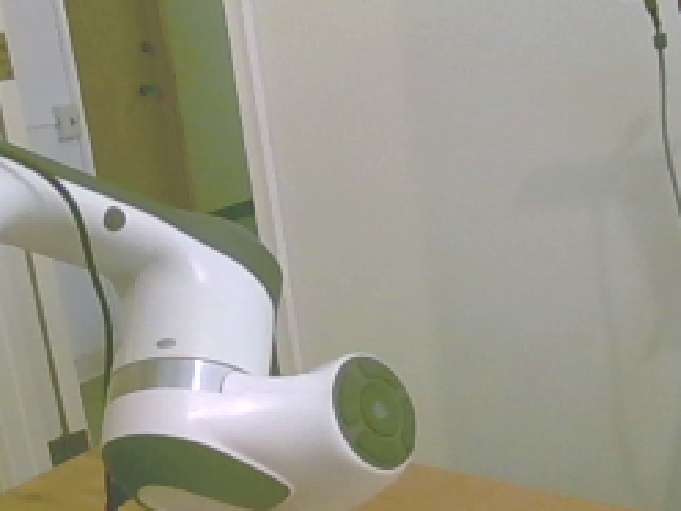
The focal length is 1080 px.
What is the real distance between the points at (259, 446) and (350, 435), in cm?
5.1
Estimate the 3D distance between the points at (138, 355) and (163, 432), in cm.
5.4
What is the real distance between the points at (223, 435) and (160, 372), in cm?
5.1
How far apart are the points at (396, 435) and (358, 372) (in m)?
0.043
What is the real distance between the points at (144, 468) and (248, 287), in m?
0.126
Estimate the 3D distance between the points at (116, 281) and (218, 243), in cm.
6.8
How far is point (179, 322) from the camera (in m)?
0.620
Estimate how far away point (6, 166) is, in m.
0.551
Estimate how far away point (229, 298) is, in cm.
63.5
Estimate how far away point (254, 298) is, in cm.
64.8
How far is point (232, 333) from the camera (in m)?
0.626
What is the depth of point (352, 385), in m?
0.613
